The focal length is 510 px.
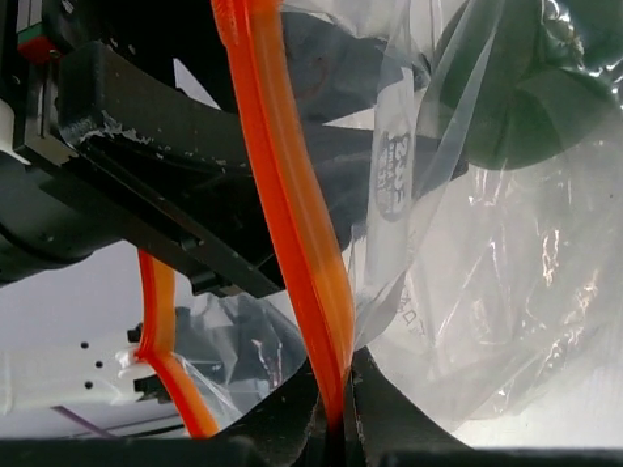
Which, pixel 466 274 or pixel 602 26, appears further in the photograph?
pixel 466 274

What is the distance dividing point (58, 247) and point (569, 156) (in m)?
0.196

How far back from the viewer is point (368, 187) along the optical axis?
178mm

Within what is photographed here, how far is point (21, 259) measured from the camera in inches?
6.61

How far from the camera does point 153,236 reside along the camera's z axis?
14.9 cm

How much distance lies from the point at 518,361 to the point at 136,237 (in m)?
0.183

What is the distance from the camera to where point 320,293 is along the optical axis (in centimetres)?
10.1

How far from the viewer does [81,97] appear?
11.1 cm

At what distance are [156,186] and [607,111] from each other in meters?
0.168

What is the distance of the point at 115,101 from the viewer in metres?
0.112

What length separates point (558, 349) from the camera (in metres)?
0.217

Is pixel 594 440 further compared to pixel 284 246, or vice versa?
pixel 594 440

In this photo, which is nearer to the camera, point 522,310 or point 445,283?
point 522,310

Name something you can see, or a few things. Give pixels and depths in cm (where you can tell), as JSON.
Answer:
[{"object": "small oval stamp", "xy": [395, 177]}, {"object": "zip-top bag", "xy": [524, 291], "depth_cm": 23.3}]

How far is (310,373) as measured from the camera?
4.19 inches

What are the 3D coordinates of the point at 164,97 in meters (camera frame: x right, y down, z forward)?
(-0.034, -0.031, 0.123)

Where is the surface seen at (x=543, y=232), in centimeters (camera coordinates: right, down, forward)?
(10.4, -0.1, 22.2)

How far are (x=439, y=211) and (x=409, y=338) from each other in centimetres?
7.7
